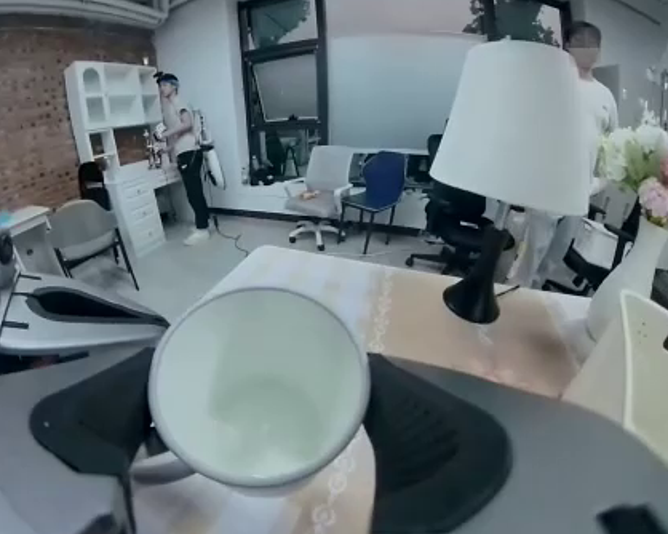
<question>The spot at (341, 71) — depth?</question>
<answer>2.03 meters</answer>
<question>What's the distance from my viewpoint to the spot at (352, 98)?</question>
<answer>2.16 meters</answer>
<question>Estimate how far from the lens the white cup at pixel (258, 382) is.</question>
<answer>0.09 meters</answer>
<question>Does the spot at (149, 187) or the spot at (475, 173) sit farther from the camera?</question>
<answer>The spot at (149, 187)</answer>
